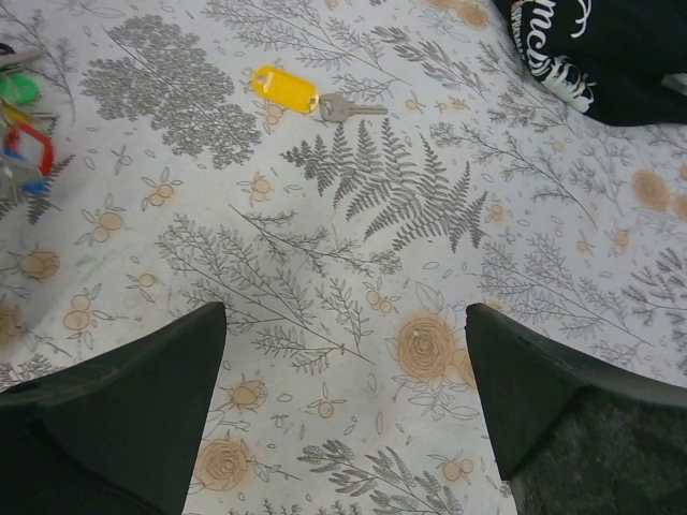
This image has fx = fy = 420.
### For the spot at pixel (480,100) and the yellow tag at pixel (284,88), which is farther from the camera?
spot at pixel (480,100)

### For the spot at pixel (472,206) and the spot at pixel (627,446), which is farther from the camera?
spot at pixel (472,206)

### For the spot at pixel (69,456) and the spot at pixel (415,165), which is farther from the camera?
spot at pixel (415,165)

